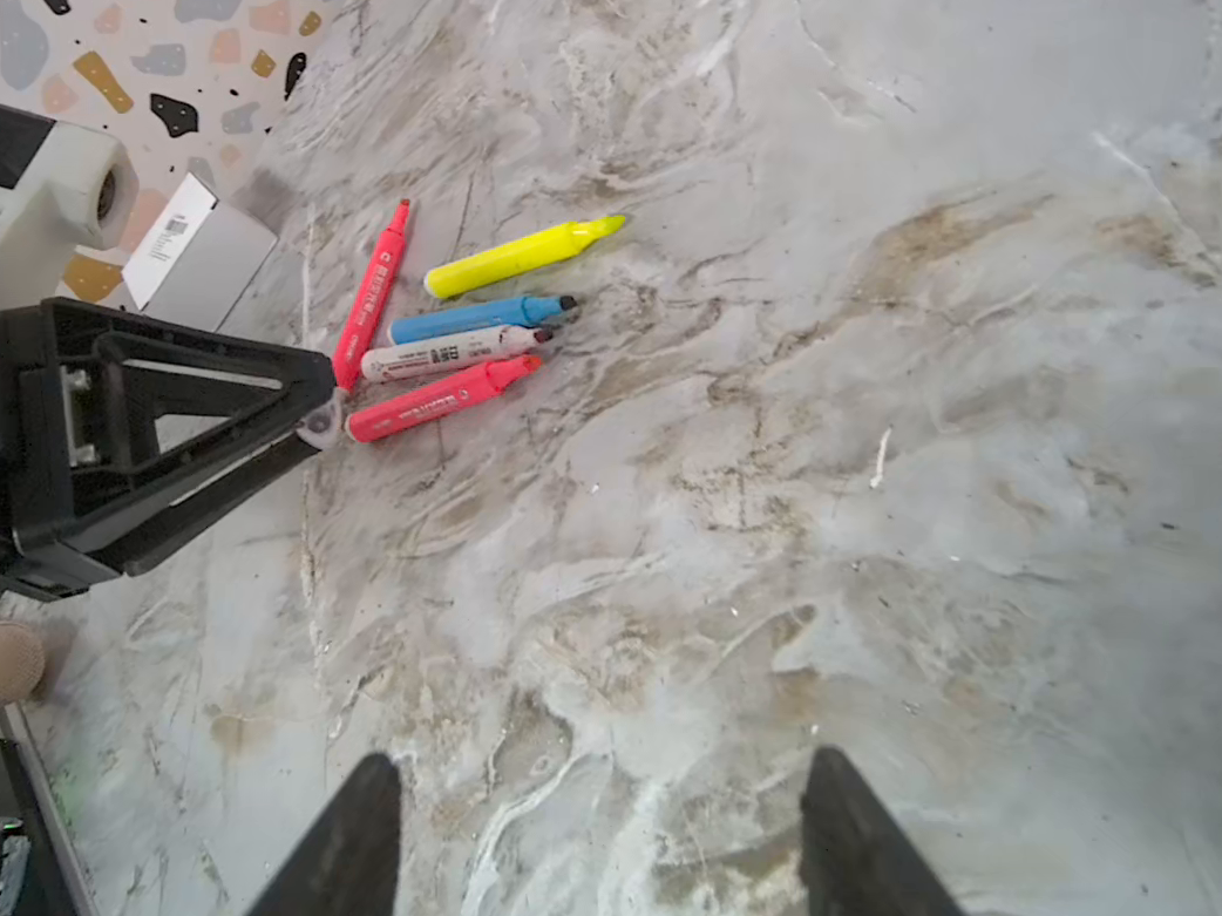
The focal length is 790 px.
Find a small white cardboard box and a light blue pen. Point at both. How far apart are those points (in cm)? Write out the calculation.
Small white cardboard box: at (191, 267), depth ~ 55.6 cm
Light blue pen: at (528, 311), depth ~ 35.9 cm
Gap in the image plane ~ 25.8 cm
Depth gap = 55.6 - 35.9 = 19.7 cm
Total distance = sqrt(gap in the image plane**2 + depth gap**2) = sqrt(25.8**2 + 19.7**2) = 32.5 cm
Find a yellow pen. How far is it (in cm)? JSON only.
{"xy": [559, 243], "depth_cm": 36.8}
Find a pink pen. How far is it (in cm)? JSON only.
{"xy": [379, 277], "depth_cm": 45.5}
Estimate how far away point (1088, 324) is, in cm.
22.6
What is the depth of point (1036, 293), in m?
0.239
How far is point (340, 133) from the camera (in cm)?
59.9
